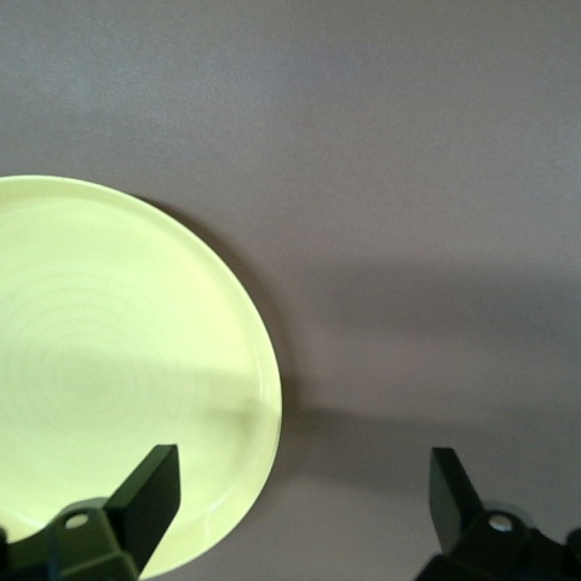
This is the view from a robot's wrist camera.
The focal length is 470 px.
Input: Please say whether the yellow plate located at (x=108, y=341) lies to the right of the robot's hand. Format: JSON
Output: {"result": false}
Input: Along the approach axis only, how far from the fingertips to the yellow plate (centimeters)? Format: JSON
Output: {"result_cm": 4.7}
